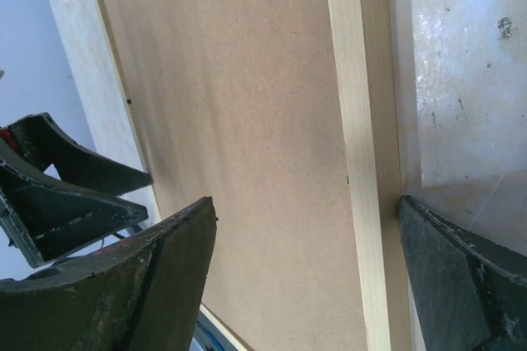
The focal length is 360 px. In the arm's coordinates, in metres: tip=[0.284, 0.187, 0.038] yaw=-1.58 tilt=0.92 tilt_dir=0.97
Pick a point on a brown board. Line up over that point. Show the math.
Brown board: at (220, 18)
Spot straight below the gripper: (352, 183)
Offset right in the image ≈ -0.108 m
Offset up in the image ≈ 0.067 m
Image right, in the arm's axes = (cos(yaw), sin(yaw)) = (cos(-1.58), sin(-1.58)) = (-0.009, -1.000)
Image up, in the arm's axes = (-sin(yaw), cos(yaw)) = (1.000, -0.009)
Move = offset right · image right + offset up · image up = -0.108 · (-0.009, -1.000) + 0.067 · (1.000, -0.009) = (0.068, 0.107) m
New position = tip + move = (0.284, 0.187) + (0.068, 0.107) = (0.352, 0.294) m
Distance to move = √(0.068² + 0.107²) = 0.127 m
Lined up before moving (within 0.02 m)? 0.127 ≥ 0.02, so no
